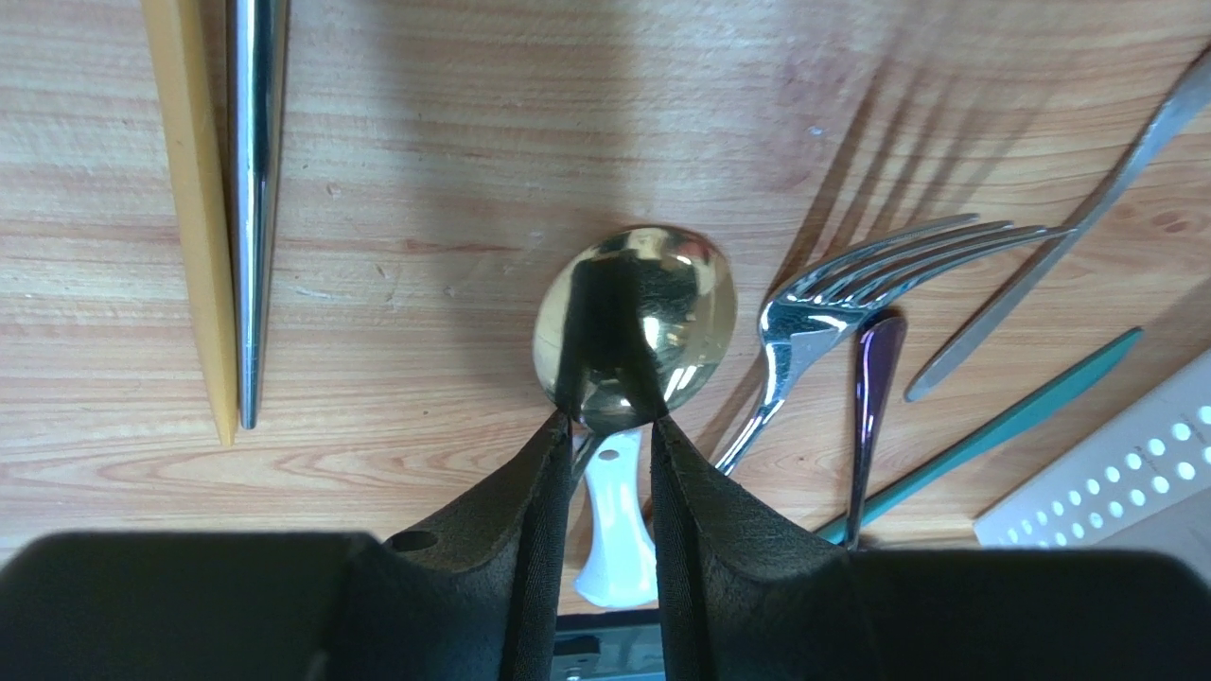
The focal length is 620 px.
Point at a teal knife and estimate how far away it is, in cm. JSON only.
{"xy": [1079, 379], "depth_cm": 16.9}
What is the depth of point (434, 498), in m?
0.19
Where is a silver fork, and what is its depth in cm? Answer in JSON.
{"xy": [830, 299], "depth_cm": 12.8}
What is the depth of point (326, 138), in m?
0.09
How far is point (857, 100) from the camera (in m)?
0.09
